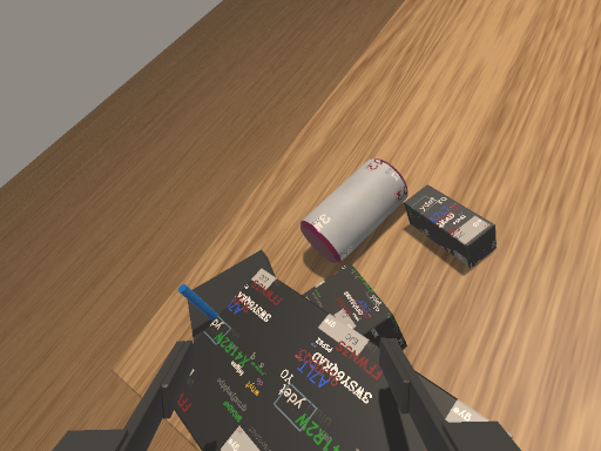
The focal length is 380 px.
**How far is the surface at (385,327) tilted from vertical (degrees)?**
1 degree.

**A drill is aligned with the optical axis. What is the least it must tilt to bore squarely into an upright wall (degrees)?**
42 degrees.

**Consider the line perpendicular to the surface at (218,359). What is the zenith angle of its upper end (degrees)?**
0 degrees.

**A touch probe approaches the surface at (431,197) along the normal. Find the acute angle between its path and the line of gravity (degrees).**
0 degrees.

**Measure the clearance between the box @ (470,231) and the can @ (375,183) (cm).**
1.4 cm.

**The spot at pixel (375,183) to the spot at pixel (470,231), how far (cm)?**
11.4 cm.

